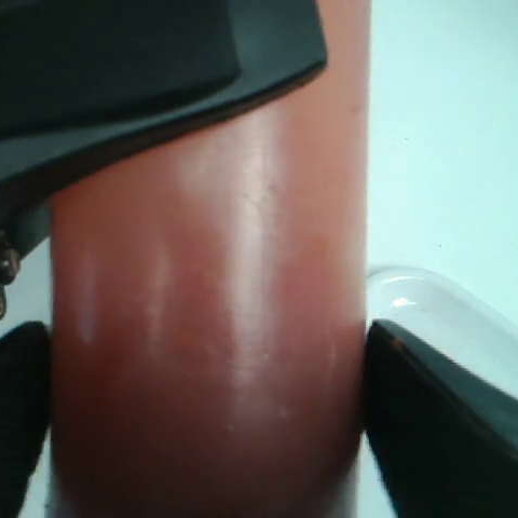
- Wrist-cam up/down from the gripper's centerline toward the bottle near (210, 323): up
